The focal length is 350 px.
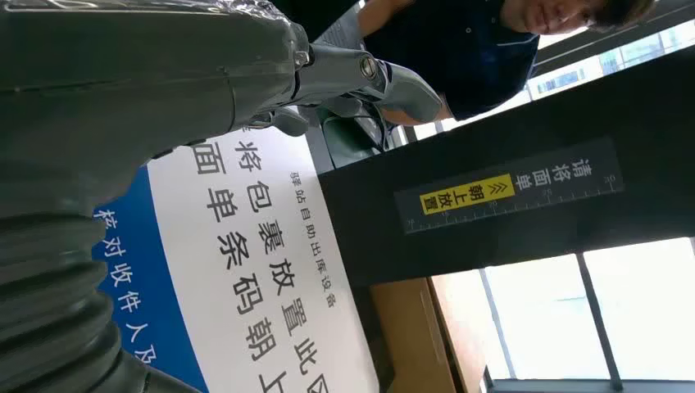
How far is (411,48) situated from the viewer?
1.081 m

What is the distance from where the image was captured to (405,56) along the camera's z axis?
1.096 meters

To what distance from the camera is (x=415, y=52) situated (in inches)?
42.42

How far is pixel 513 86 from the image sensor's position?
3.214 feet
